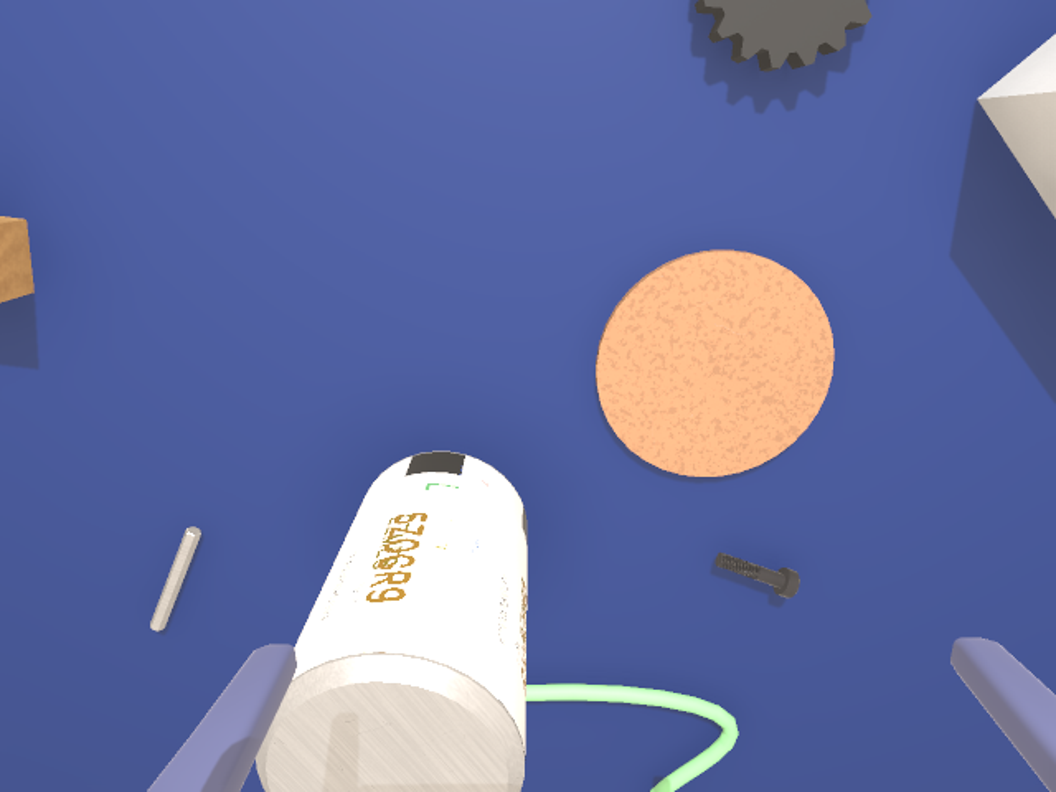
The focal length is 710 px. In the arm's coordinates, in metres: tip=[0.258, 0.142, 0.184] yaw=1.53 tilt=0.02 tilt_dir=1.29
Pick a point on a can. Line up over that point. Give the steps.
Can: pixel (414, 644)
Spot straight below the gripper: (567, 349)
Gap right in the picture: about -0.041 m
Gap up in the picture: about -0.039 m
Picture right, in the arm's axes = (cos(yaw), sin(yaw)) = (cos(1.53), sin(1.53)) = (0.041, 0.999)
Picture up, in the arm's axes = (-sin(yaw), cos(yaw)) = (-0.999, 0.041)
Move = gap right * picture right + gap up * picture up = -0.041 * (0.041, 0.999) + (-0.039) * (-0.999, 0.041) = (0.037, -0.043) m
Goal = tip + move = (0.258, 0.142) + (0.037, -0.043) = (0.295, 0.099) m
Length of the move = sqrt(0.037^2 + (-0.043)^2) = 0.057 m
Already lined up (within 0.02 m)? 0.057 >= 0.02, so no
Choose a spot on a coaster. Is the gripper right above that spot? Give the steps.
Coaster: pixel (715, 363)
Spot straight below the gripper: (567, 349)
Gap right in the picture: about 0.053 m
Gap up in the picture: about -0.006 m
Picture right, in the arm's axes = (cos(yaw), sin(yaw)) = (cos(1.53), sin(1.53)) = (0.041, 0.999)
Picture up, in the arm's axes = (-sin(yaw), cos(yaw)) = (-0.999, 0.041)
Move = gap right * picture right + gap up * picture up = 0.053 * (0.041, 0.999) + (-0.006) * (-0.999, 0.041) = (0.008, 0.053) m
Goal = tip + move = (0.258, 0.142) + (0.008, 0.053) = (0.266, 0.195) m
Length of the move = sqrt(0.008^2 + 0.053^2) = 0.054 m
Lined up (within 0.02 m)? 0.054 >= 0.02, so no
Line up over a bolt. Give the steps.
Bolt: pixel (774, 578)
Spot straight below the gripper: (567, 349)
Gap right in the picture: about 0.081 m
Gap up in the picture: about -0.095 m
Picture right, in the arm's axes = (cos(yaw), sin(yaw)) = (cos(1.53), sin(1.53)) = (0.041, 0.999)
Picture up, in the arm's axes = (-sin(yaw), cos(yaw)) = (-0.999, 0.041)
Move = gap right * picture right + gap up * picture up = 0.081 * (0.041, 0.999) + (-0.095) * (-0.999, 0.041) = (0.098, 0.077) m
Goal = tip + move = (0.258, 0.142) + (0.098, 0.077) = (0.356, 0.219) m
Length of the move = sqrt(0.098^2 + 0.077^2) = 0.125 m
Already lined up (within 0.02 m)? 0.125 >= 0.02, so no
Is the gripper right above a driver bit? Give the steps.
Driver bit: pixel (175, 578)
Spot straight below the gripper: (567, 349)
Gap right in the picture: about -0.160 m
Gap up in the picture: about -0.091 m
Picture right, in the arm's axes = (cos(yaw), sin(yaw)) = (cos(1.53), sin(1.53)) = (0.041, 0.999)
Picture up, in the arm's axes = (-sin(yaw), cos(yaw)) = (-0.999, 0.041)
Move = gap right * picture right + gap up * picture up = -0.160 * (0.041, 0.999) + (-0.091) * (-0.999, 0.041) = (0.084, -0.164) m
Goal = tip + move = (0.258, 0.142) + (0.084, -0.164) = (0.342, -0.022) m
Length of the move = sqrt(0.084^2 + (-0.164)^2) = 0.184 m
Lined up (within 0.02 m)? 0.184 >= 0.02, so no
